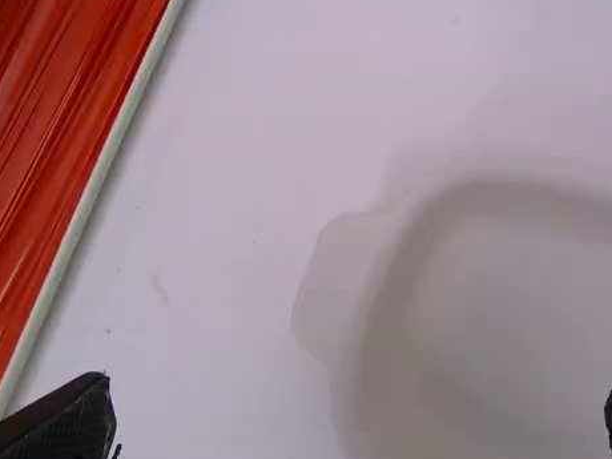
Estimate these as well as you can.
> Estimate the straight-line distance from the gripper tips to the shallow white plastic dish at (472, 313). (Unit: m)
approx. 0.146 m
